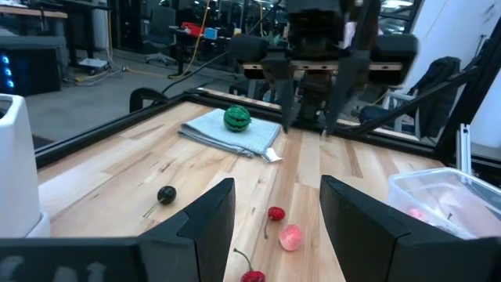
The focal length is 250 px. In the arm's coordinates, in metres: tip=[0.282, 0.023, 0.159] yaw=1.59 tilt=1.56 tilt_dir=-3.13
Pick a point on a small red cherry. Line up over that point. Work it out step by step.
Small red cherry: pixel (275, 213)
Going straight down, the gripper lands: below the image
Error right in the image ≈ 0.049 m
Error up in the image ≈ 0.189 m
Image right, in the arm's axes = (cos(yaw), sin(yaw)) = (cos(1.59), sin(1.59)) = (-0.019, 1.000)
Image up, in the arm's axes = (-sin(yaw), cos(yaw)) = (-1.000, -0.019)
Move = error right × image right + error up × image up = 0.049 × (-0.019, 1.000) + 0.189 × (-1.000, -0.019) = (-0.190, 0.045) m
New position = tip + move = (0.282, 0.023) + (-0.190, 0.045) = (0.092, 0.068) m
Length of the move = √((-0.190)² + 0.045²) = 0.195 m
Lined up already (within 0.02 m)? 0.195 ≥ 0.02, so no
